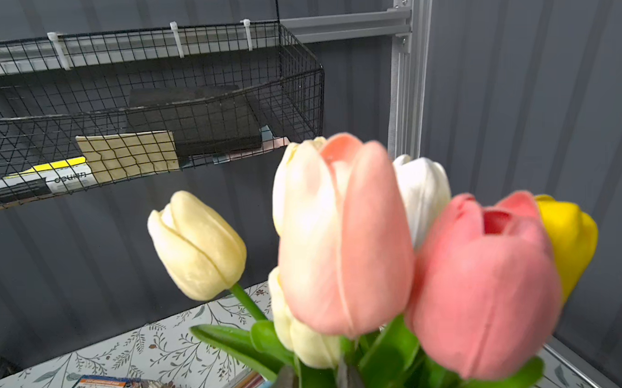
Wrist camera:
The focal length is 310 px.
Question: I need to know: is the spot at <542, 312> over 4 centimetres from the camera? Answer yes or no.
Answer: yes

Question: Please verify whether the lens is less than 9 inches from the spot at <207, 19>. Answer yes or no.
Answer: no

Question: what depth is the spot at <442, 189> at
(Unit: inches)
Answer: 4.5 inches

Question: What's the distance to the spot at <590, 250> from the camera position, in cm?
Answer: 9.0 centimetres

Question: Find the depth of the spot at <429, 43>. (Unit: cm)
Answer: 49.3 centimetres

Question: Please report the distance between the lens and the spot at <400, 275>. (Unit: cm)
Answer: 7.1 centimetres

